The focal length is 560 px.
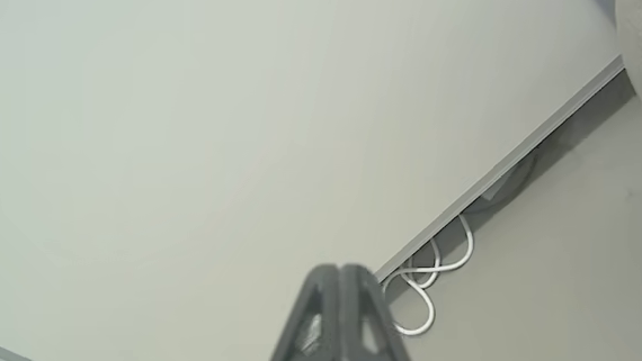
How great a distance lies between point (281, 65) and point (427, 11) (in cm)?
18.0

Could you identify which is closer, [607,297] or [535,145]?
[607,297]

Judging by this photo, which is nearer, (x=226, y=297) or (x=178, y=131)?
(x=178, y=131)

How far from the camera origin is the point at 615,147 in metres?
0.722

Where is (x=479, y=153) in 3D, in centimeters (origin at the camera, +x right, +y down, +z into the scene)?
(21.4, -3.6, 75.2)

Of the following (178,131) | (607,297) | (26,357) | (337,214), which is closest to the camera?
(607,297)

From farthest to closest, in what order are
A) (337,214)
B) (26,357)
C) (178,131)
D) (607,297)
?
(26,357), (337,214), (178,131), (607,297)

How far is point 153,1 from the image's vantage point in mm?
632

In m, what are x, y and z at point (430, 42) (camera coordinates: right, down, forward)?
(0.130, -0.163, 0.677)

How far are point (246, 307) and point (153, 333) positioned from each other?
15.4 centimetres

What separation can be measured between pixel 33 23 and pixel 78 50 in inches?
2.00

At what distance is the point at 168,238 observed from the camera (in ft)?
2.552

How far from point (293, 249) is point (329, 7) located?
33.5 cm

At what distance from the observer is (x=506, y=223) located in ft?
2.627

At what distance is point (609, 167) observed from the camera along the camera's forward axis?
0.712 meters

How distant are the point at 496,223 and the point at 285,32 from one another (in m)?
0.412

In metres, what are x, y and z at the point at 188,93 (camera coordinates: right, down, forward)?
(-0.158, -0.101, 0.683)

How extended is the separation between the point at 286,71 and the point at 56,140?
29.3 centimetres

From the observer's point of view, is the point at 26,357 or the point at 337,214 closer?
the point at 337,214

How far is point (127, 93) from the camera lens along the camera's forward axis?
677mm

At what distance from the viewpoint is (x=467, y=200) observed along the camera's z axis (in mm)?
788

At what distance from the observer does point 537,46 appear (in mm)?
689

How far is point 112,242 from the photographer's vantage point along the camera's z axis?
77.2 cm
